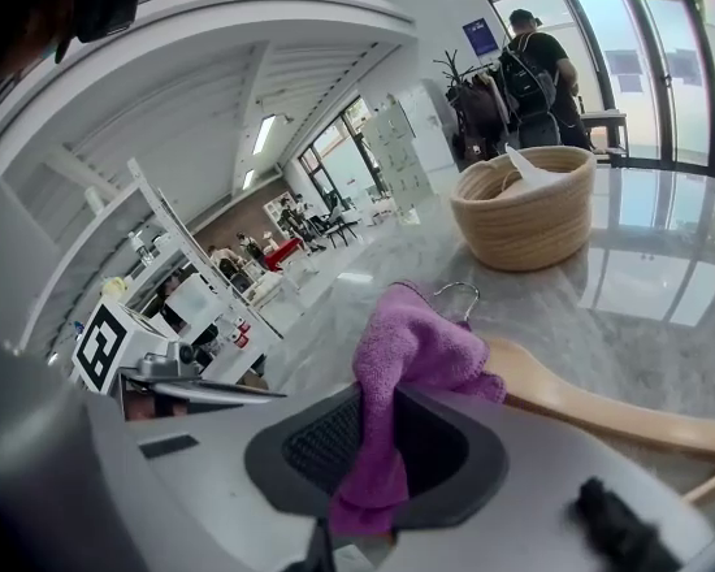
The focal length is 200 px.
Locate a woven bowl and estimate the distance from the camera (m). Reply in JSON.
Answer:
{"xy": [525, 213], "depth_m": 0.127}

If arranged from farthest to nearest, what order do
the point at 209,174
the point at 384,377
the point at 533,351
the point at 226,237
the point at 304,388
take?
the point at 226,237, the point at 209,174, the point at 304,388, the point at 533,351, the point at 384,377

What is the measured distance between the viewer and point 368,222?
439.5 centimetres

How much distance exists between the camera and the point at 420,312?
10.4cm

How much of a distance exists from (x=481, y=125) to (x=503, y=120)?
0.363 m

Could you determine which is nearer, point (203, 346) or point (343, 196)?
point (203, 346)

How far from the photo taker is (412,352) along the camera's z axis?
0.097 m

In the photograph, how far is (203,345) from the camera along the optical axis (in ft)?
3.902

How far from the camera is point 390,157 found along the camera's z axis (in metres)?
2.757

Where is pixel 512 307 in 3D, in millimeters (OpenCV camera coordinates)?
(146, 21, 152)

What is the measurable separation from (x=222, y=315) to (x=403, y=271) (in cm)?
127.2

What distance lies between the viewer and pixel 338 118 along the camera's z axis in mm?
3412

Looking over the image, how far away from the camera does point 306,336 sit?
30.8 centimetres

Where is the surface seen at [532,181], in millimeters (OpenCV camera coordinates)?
(194, -120, 155)

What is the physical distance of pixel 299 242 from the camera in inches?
138.82

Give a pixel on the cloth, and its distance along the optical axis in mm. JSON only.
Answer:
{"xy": [410, 356], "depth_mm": 96}

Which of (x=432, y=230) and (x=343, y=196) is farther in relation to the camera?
(x=343, y=196)

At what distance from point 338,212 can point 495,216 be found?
4.234 m

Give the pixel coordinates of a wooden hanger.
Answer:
(610, 417)

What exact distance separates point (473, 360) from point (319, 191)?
5.493 m
